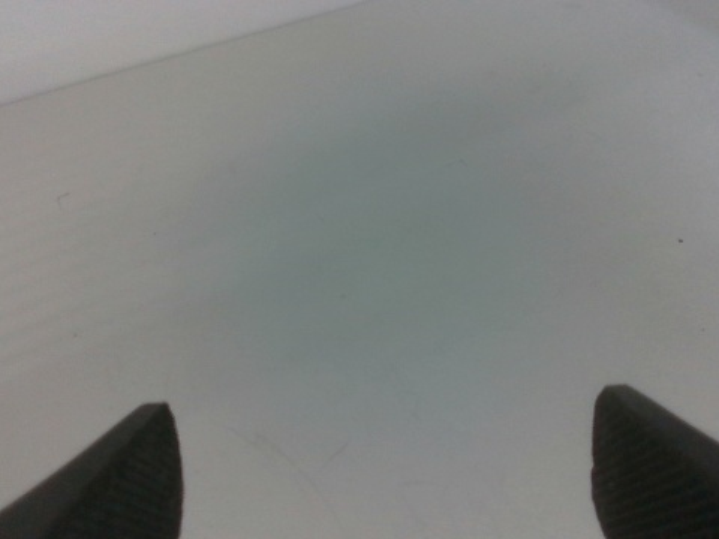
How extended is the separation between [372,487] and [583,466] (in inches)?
4.29

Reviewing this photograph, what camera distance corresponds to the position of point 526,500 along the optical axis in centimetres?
33.8

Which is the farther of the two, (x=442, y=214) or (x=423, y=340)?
(x=442, y=214)

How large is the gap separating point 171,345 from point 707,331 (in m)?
0.315

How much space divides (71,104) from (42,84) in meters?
0.026

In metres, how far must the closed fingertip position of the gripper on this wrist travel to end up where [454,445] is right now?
0.250

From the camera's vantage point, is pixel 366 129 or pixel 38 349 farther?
pixel 366 129

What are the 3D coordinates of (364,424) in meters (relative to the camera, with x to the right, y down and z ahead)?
(0.003, 0.084, 0.367)

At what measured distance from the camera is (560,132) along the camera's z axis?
1.685 feet

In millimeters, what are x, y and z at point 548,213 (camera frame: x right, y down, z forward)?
(129, -38, 462)

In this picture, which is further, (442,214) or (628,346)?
(442,214)

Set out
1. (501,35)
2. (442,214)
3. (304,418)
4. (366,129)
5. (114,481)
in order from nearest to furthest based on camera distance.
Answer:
1. (114,481)
2. (304,418)
3. (442,214)
4. (366,129)
5. (501,35)

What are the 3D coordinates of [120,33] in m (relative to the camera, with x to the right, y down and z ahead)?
(-0.182, -0.180, 0.524)

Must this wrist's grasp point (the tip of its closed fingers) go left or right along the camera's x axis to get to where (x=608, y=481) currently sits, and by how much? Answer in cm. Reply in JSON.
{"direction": "right", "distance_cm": 3.5}

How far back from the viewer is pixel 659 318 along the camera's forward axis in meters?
0.403

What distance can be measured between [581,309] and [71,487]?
0.364 meters

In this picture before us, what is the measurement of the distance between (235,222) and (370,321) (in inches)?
4.91

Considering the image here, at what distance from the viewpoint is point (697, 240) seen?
0.441 metres

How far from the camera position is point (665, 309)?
1.338 ft

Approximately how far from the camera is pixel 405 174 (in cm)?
49.2

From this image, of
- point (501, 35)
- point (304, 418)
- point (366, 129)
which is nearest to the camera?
point (304, 418)

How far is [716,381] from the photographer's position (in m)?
0.376

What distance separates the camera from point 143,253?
45.1 cm

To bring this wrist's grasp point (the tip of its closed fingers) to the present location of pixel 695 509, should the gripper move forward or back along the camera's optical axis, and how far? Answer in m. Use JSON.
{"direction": "back", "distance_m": 0.035}

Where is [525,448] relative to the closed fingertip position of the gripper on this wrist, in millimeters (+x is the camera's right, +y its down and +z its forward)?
(81, 63, 236)

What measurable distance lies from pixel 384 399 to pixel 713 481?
0.983 ft

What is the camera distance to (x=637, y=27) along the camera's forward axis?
1.960ft
